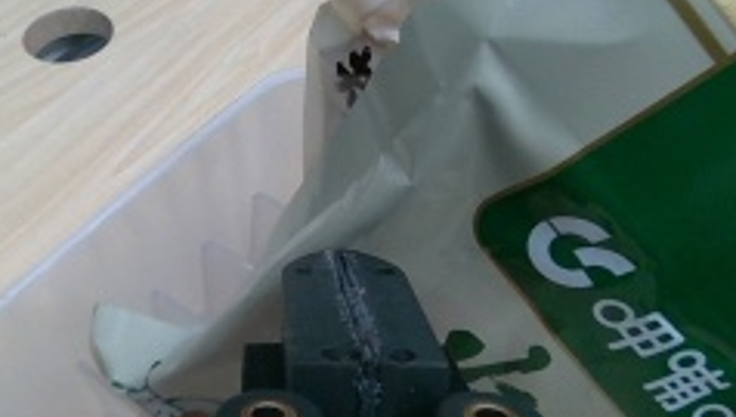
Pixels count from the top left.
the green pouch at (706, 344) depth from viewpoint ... 124 millimetres.
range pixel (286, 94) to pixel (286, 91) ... 1 millimetre.
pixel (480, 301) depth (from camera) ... 115 millimetres.
